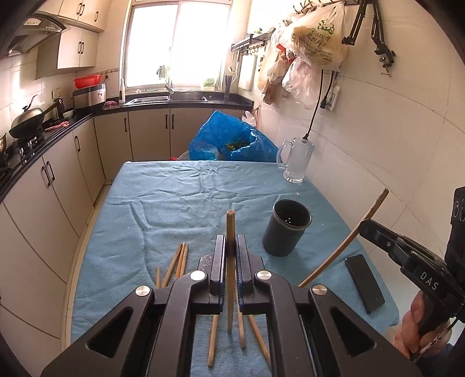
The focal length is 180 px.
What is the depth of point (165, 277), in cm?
28.0
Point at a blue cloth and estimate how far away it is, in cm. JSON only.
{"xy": [157, 206], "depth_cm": 43.1}
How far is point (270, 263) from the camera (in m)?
0.344
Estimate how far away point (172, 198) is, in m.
0.462
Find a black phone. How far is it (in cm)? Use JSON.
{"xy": [368, 289], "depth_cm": 27.6}
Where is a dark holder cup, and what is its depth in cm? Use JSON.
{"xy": [284, 225], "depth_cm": 30.6}
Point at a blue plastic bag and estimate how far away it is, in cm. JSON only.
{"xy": [236, 140], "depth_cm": 93.2}
